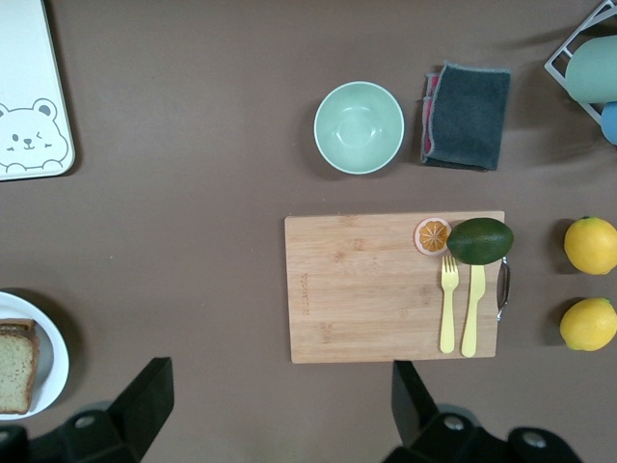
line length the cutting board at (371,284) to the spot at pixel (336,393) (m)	0.202
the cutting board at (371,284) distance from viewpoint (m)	0.578
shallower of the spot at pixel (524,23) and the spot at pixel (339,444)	spot at pixel (524,23)
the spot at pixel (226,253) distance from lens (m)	0.586
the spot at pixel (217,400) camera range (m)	0.631
